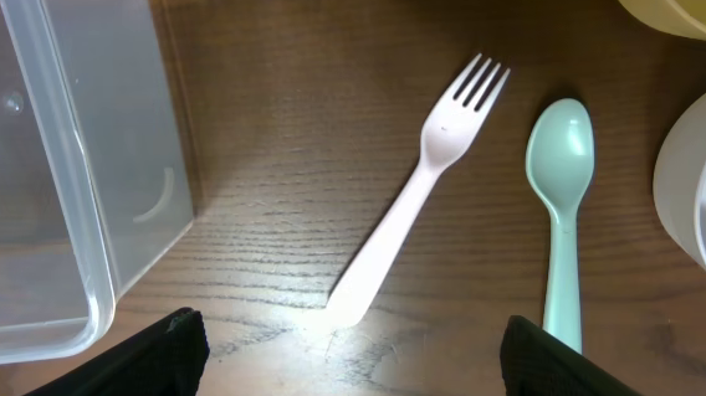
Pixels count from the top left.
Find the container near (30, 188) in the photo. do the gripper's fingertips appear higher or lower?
Lower
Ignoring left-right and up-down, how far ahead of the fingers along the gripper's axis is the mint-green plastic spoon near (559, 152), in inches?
4.6 inches
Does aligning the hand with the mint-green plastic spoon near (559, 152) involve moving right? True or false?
True
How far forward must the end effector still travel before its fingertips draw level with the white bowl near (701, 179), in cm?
8.0 centimeters
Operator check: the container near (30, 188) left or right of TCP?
Left
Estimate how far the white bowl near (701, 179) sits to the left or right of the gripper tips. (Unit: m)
Right: 0.143 meters
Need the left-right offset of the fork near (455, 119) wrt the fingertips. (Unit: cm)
Right: 5.3 centimeters
